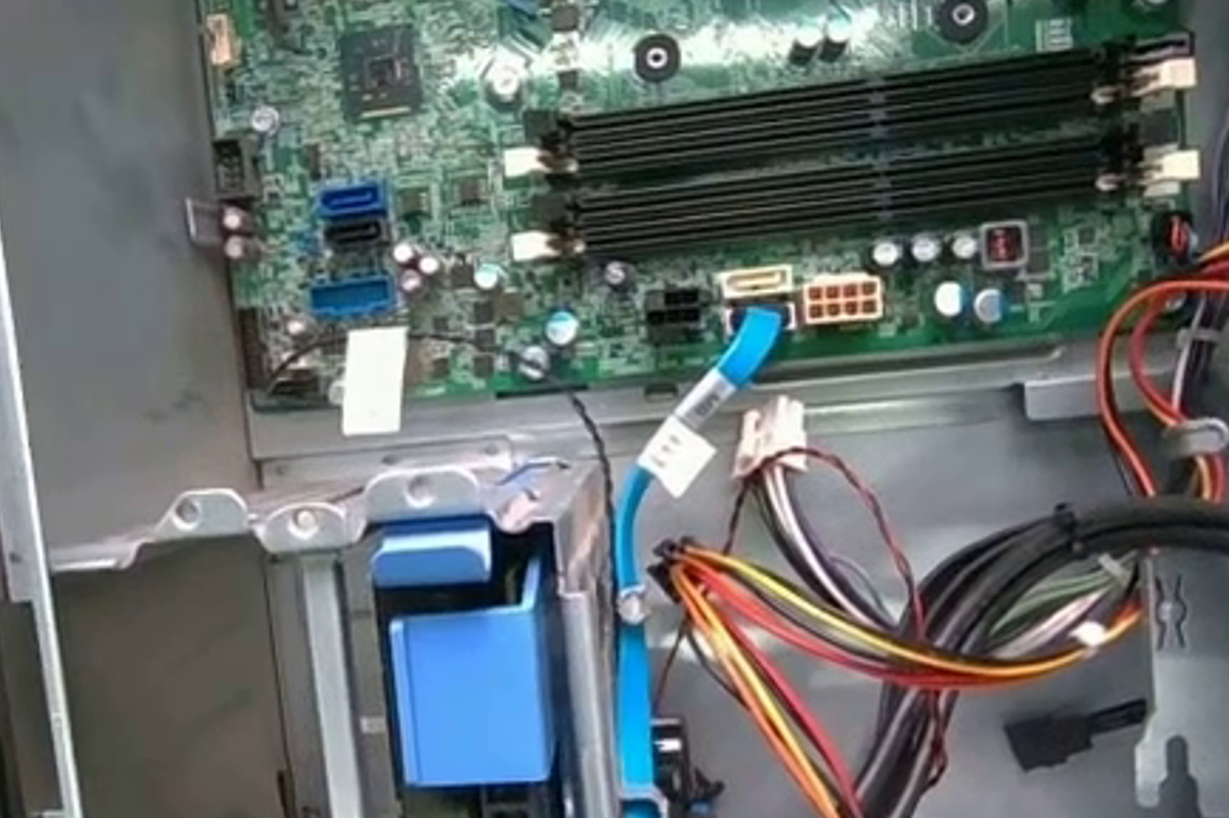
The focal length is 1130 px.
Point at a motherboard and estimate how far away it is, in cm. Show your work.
Location: (586, 80)
Opposite edges: (213, 105), (1191, 60)
Apparent size = sqrt((1191 - 213)^2 + (105 - 60)^2) = 979 px
Actual size: about 24.2 cm
Depth = focal length * actual size / apparent size = 1130 * 24.2 / 979 = 27.9 cm
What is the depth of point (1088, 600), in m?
0.26
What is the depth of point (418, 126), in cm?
30.0
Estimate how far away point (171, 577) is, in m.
0.27
